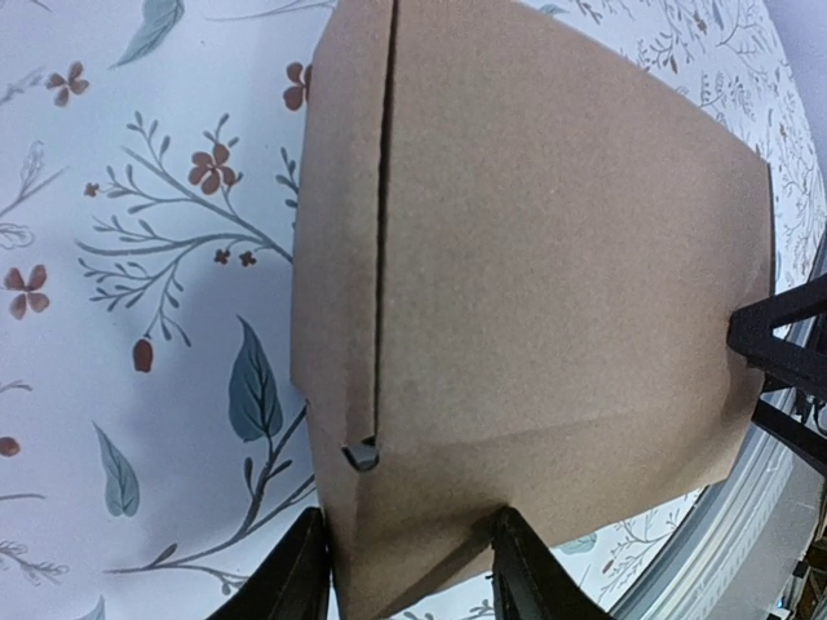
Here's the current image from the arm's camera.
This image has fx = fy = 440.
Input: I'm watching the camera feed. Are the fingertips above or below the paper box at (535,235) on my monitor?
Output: below
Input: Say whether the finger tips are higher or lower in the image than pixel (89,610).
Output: higher
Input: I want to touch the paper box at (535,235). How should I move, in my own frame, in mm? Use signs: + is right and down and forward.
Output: +23, -64, +17
